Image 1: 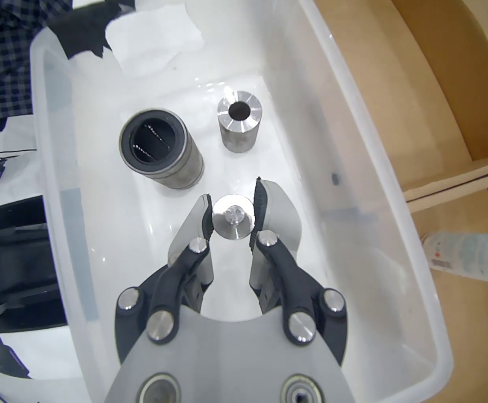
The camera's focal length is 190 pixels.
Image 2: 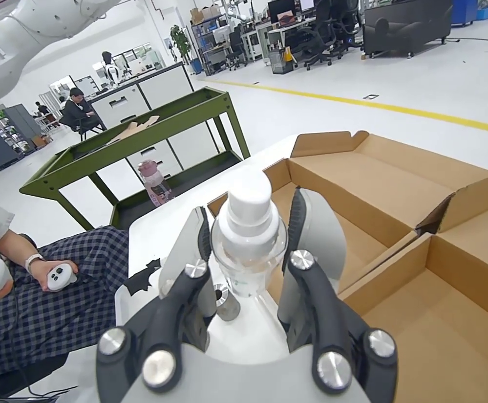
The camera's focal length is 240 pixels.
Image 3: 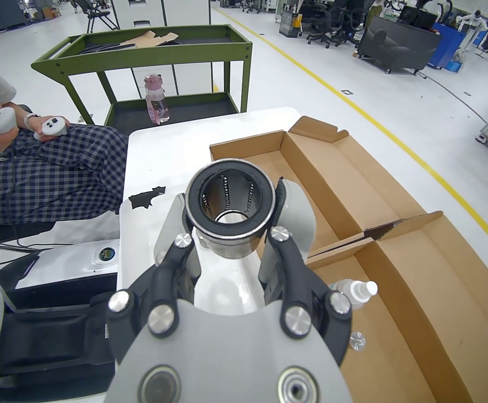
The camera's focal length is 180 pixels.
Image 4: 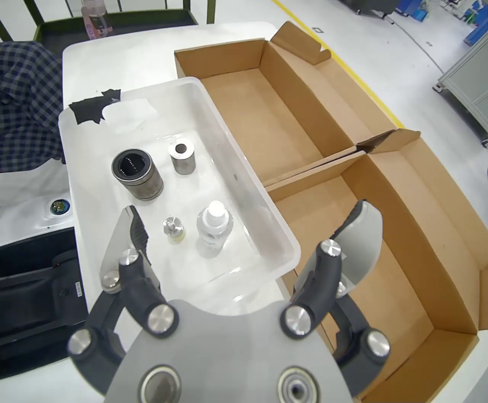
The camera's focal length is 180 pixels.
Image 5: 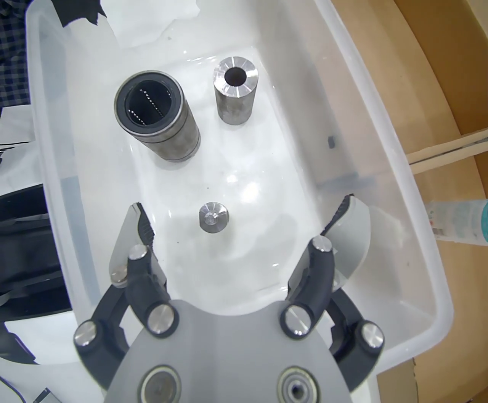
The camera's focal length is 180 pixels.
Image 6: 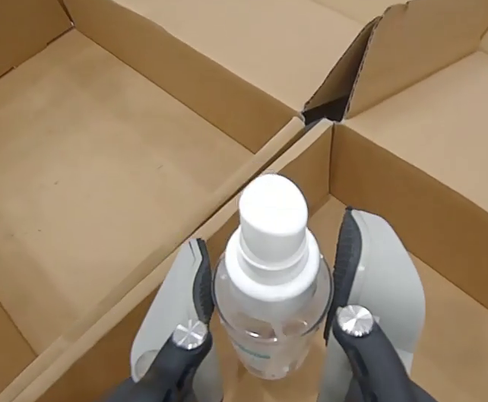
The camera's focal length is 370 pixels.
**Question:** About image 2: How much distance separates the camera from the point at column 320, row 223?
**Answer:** 3.9 inches.

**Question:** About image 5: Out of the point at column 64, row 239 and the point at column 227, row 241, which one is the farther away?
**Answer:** The point at column 227, row 241.

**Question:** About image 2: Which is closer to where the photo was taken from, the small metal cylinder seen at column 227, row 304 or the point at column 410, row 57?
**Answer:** The small metal cylinder seen at column 227, row 304.

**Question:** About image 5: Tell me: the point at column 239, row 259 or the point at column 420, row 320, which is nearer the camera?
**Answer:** The point at column 420, row 320.

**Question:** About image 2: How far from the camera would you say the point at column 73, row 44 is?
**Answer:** 201.0 inches.

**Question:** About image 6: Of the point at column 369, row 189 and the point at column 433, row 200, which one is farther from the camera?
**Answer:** The point at column 369, row 189.

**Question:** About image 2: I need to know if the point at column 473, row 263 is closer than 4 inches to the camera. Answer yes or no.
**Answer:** No.

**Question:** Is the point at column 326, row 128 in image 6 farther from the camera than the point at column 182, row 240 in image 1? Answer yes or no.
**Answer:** Yes.

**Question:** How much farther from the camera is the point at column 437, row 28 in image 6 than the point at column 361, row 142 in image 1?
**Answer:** 4.8 inches.

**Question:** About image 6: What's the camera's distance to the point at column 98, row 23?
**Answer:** 13.7 inches.

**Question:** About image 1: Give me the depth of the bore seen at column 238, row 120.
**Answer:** 6.2 inches.

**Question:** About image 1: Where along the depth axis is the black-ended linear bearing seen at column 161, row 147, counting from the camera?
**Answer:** 6.5 inches.

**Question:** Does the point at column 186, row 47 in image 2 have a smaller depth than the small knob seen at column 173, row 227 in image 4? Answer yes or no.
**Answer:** No.

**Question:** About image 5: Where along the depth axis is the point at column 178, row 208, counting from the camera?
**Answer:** 7.3 inches.

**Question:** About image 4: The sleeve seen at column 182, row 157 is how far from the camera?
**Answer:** 10.5 inches.

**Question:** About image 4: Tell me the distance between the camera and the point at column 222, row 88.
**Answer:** 15.9 inches.

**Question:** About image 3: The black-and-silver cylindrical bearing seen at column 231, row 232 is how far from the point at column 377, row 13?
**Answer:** 176.6 inches.

